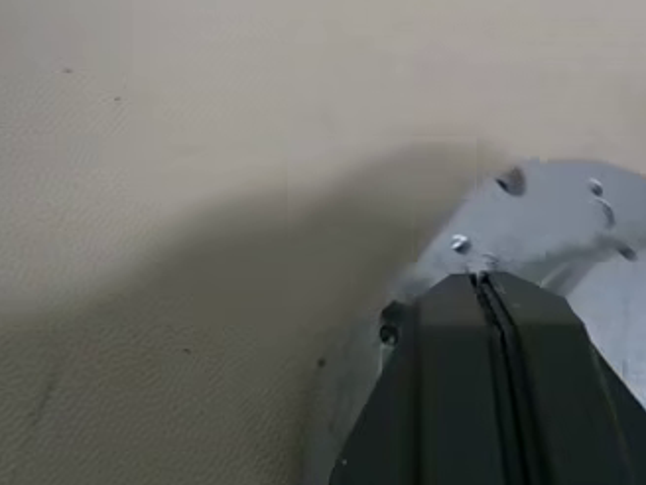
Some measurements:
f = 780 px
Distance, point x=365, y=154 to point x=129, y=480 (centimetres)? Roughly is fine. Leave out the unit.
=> 7
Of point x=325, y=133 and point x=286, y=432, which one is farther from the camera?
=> point x=325, y=133
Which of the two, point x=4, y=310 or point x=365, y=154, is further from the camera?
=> point x=365, y=154
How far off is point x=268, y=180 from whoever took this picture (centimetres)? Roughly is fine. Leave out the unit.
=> 14
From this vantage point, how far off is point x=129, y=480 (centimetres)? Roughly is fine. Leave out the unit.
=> 11
